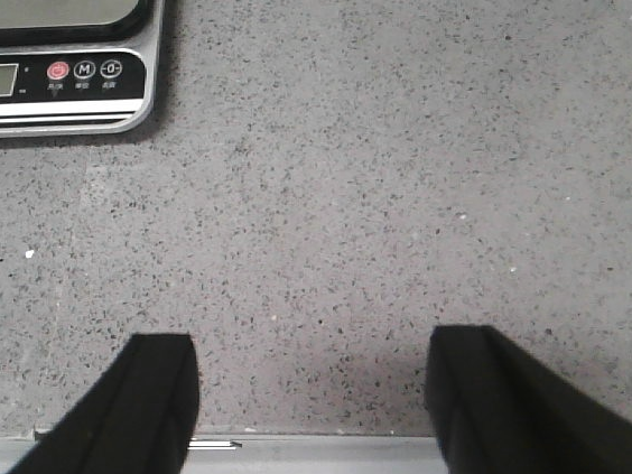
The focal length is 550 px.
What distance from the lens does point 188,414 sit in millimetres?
102

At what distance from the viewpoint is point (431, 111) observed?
30.8 cm

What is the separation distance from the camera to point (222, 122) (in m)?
0.31

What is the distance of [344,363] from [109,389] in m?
0.18

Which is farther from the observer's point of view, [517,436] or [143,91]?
[143,91]

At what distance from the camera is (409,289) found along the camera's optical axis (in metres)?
0.27

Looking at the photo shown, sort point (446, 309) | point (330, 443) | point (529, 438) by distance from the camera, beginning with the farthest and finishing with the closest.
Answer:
point (446, 309) > point (330, 443) > point (529, 438)

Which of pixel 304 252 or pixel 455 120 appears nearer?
pixel 304 252

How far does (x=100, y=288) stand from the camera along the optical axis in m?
0.27

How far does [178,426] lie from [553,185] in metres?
0.25

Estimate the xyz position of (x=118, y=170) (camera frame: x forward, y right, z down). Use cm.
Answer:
(29.7, -10.8, -3.6)

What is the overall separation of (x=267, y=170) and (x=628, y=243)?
0.600ft

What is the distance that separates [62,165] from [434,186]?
0.20m

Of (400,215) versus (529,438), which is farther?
(400,215)

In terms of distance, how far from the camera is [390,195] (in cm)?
28.8

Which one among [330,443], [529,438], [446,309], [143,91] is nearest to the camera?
[529,438]

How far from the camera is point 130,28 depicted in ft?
0.99

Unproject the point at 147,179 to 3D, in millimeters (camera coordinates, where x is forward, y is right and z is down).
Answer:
(294, -91, -31)

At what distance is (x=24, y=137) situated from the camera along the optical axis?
1.007 feet

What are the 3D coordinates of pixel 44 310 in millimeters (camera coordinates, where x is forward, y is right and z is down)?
(268, -132, 36)

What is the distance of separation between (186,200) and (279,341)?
9.0 centimetres

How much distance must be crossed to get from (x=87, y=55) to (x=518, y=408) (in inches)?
11.49

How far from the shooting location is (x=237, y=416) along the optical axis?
24.9 cm
